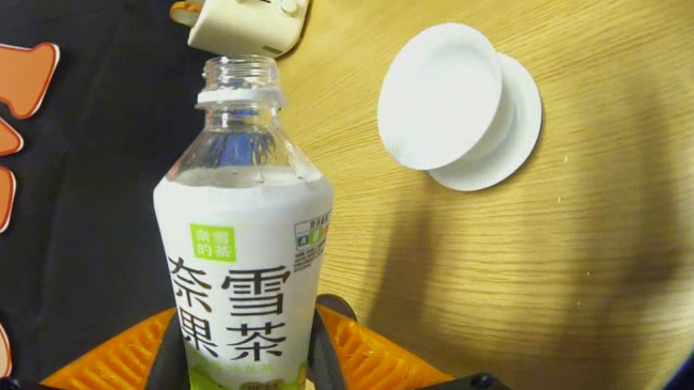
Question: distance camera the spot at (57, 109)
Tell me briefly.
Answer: Close to 374 mm.

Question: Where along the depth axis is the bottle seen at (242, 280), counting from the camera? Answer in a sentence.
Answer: Its depth is about 84 mm.

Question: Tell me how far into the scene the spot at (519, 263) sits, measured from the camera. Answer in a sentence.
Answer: It's roughly 146 mm from the lens.

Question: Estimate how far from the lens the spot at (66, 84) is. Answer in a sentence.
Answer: Its depth is about 384 mm.

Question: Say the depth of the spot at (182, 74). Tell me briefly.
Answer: 525 mm, roughly.

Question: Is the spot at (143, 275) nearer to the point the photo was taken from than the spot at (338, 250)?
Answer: No.

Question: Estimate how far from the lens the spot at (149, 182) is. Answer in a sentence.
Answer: It's about 479 mm away.

